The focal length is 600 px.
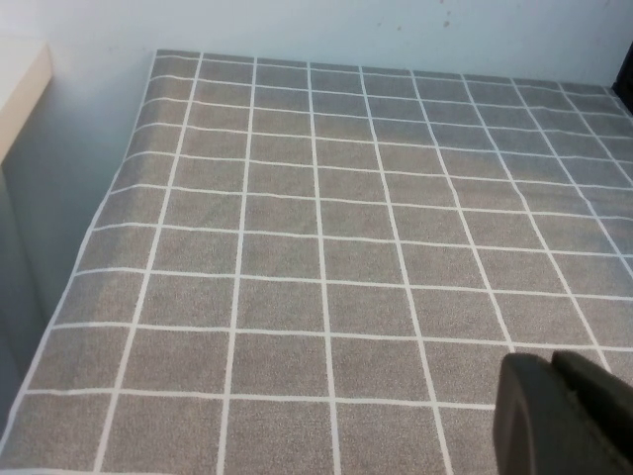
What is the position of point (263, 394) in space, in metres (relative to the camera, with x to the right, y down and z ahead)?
(-0.024, 0.071, 0.285)

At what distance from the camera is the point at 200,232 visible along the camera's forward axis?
37.3 centimetres

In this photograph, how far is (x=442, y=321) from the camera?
1.098 feet

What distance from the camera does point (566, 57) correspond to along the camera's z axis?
1.935 ft

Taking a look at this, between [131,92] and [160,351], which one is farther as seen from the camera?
[131,92]

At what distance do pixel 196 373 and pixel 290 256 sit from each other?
100mm

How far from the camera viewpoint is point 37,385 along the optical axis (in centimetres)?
27.9

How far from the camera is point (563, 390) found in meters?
0.09

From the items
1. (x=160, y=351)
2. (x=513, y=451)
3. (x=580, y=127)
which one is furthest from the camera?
(x=580, y=127)

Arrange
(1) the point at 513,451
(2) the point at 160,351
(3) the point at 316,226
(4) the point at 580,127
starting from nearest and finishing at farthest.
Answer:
(1) the point at 513,451
(2) the point at 160,351
(3) the point at 316,226
(4) the point at 580,127

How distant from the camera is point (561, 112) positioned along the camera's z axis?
557 millimetres

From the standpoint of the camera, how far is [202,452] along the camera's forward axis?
0.26 m

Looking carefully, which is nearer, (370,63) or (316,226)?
(316,226)

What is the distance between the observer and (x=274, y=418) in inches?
10.86

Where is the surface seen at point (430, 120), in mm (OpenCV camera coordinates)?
(102, -109, 519)

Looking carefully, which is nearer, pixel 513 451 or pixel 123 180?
pixel 513 451

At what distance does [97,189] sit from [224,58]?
0.21 meters

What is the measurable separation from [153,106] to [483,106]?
0.959 feet

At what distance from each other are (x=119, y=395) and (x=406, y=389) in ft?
0.45

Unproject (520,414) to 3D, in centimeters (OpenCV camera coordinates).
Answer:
(3.3, 2.7, 9.5)

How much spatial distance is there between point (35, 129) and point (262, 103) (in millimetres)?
251

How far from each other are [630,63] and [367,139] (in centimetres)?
30.2

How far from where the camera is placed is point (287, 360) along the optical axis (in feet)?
0.99
